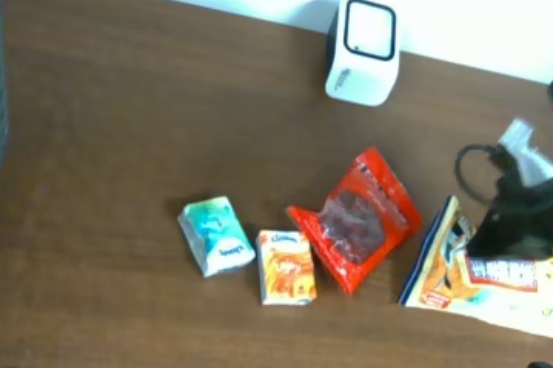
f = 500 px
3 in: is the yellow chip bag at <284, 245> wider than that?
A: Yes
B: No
B

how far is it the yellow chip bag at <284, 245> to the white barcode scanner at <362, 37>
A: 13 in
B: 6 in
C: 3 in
A

